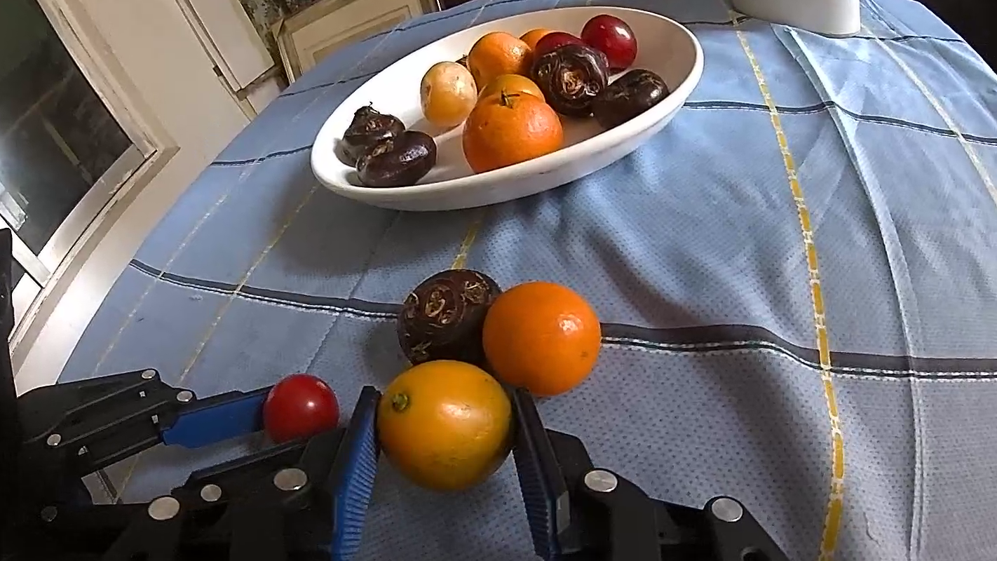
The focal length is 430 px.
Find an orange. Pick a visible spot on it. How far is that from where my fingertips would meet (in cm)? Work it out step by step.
Where the fingertips would meet: at (451, 408), depth ≈ 12.9 cm
Orange: at (540, 329), depth ≈ 12.1 cm
Ahead = object depth − fingertip depth = 12.1 − 12.9 = -0.8 cm
Right of the fingertips ≈ 2.5 cm
Down from the fingertips ≈ -2.5 cm
Distance = √(ahead² + right² + down²) = √((-0.8)² + 2.5² + (-2.5)²) = 3.6 cm
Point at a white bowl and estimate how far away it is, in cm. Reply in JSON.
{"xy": [668, 48], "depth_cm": 21.5}
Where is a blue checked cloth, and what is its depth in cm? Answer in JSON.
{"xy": [789, 269], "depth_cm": 12.5}
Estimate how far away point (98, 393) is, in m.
0.137
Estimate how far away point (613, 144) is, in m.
0.155
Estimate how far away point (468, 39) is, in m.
0.334
